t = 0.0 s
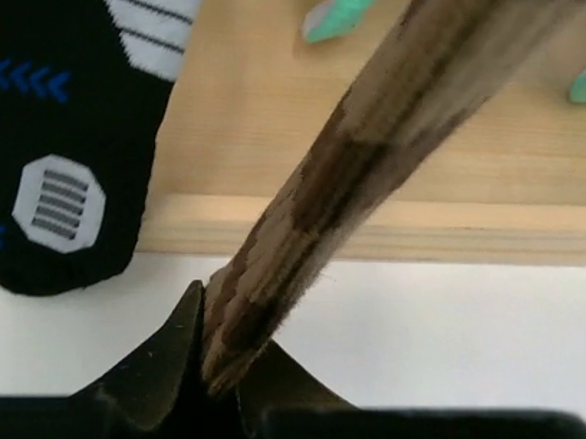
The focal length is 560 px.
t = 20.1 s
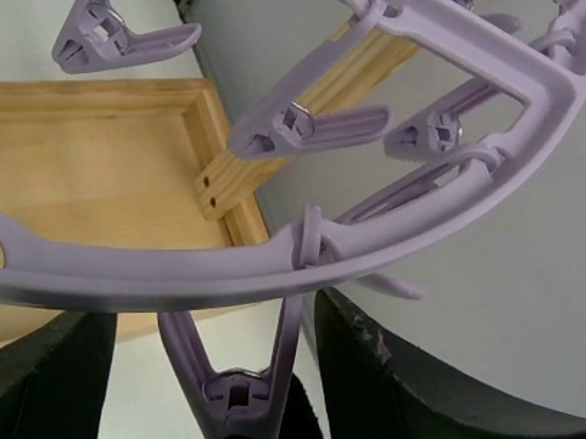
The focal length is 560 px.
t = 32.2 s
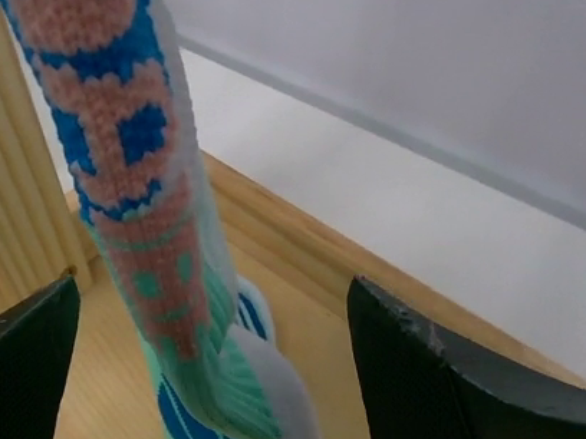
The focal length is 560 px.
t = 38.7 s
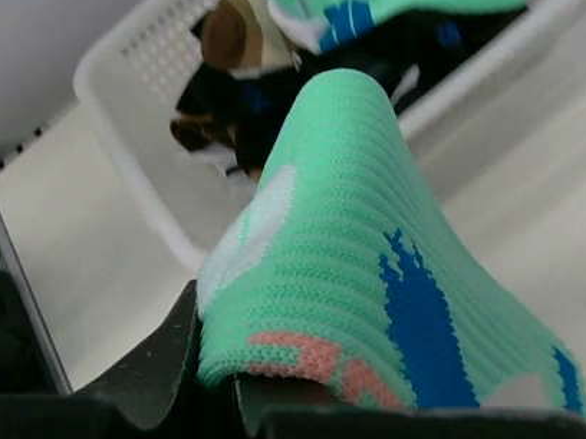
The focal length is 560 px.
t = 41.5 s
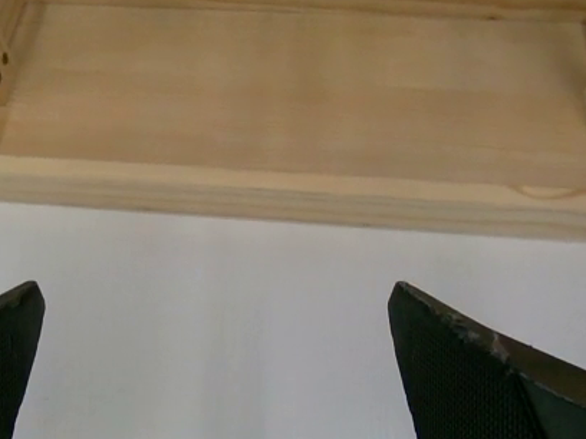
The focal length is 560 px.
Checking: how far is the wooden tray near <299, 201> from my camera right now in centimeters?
41.5 cm
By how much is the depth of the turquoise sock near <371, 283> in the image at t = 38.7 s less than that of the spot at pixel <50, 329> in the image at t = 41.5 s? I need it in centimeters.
30.0 cm
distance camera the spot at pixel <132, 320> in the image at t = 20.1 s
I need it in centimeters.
43.8 cm
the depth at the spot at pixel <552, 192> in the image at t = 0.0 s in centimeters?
38.8 cm
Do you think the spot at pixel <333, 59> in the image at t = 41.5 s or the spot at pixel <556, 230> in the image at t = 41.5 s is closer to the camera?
the spot at pixel <556, 230> in the image at t = 41.5 s
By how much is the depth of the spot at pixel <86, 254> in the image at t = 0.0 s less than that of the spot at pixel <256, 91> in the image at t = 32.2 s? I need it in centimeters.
20.8 cm
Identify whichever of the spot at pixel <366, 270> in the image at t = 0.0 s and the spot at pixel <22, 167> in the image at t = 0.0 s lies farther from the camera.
the spot at pixel <366, 270> in the image at t = 0.0 s
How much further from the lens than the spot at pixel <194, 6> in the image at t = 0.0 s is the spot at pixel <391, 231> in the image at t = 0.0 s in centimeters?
9.5 cm
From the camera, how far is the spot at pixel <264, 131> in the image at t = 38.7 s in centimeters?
42.8 cm
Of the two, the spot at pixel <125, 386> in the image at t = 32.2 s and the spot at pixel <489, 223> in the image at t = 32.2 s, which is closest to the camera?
the spot at pixel <125, 386> in the image at t = 32.2 s
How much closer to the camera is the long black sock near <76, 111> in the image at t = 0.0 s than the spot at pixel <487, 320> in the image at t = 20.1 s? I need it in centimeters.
25.9 cm
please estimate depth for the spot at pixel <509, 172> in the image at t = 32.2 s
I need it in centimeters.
42.8 cm
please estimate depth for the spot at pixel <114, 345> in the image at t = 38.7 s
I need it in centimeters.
45.2 cm
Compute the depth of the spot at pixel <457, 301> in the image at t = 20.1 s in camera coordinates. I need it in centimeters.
50.5 cm
